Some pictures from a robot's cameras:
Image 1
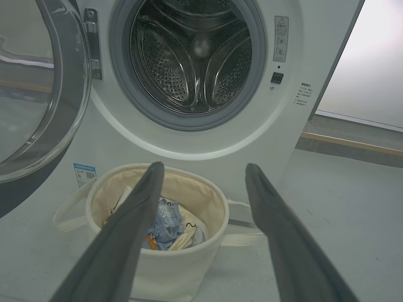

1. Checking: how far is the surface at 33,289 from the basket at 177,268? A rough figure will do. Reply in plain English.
approx 13 inches
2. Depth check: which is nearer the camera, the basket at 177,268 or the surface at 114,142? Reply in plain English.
Pretty sure it's the basket at 177,268.
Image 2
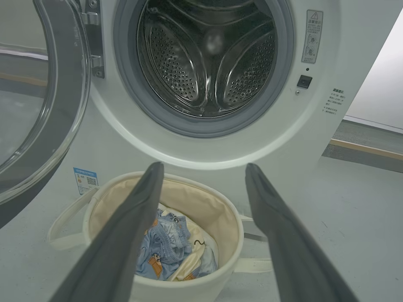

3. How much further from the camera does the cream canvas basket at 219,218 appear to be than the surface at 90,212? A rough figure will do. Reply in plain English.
My estimate is 4 inches.
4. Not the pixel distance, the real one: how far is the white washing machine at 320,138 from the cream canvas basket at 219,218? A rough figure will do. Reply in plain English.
approx 11 inches
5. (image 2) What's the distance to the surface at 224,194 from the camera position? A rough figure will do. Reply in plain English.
Its depth is about 21 inches.
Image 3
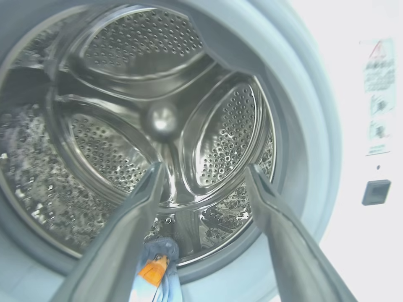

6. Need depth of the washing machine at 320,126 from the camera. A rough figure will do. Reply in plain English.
Estimated at 5 inches.
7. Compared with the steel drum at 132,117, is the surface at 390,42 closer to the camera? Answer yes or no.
yes
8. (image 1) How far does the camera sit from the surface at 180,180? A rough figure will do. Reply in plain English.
22 inches.
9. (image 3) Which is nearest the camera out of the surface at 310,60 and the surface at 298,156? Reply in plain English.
The surface at 310,60 is closest.
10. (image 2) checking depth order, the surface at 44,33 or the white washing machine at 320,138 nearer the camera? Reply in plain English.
The surface at 44,33, I think.
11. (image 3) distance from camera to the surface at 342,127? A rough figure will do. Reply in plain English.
I'd estimate 5 inches.
